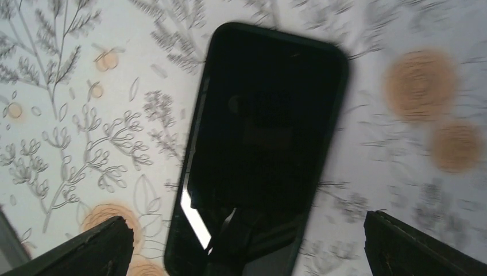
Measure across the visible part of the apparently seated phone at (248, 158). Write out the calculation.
Real size ~ 8.0 cm
Opposite edges: (187, 145), (320, 175)
Size in pixels = sqrt((320 - 187)**2 + (175 - 145)**2) = 136 px
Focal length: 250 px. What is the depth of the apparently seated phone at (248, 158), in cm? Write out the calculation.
Depth = focal length * real size / size in pixels = 250 * 8.0 / 136 = 14.7 cm
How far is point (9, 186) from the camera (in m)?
0.158
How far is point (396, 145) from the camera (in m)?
0.139
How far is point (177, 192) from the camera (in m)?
0.150
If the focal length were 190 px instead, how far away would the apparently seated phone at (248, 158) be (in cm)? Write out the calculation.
Depth = focal length * real size / size in pixels = 190 * 8.0 / 136 = 11.2 cm
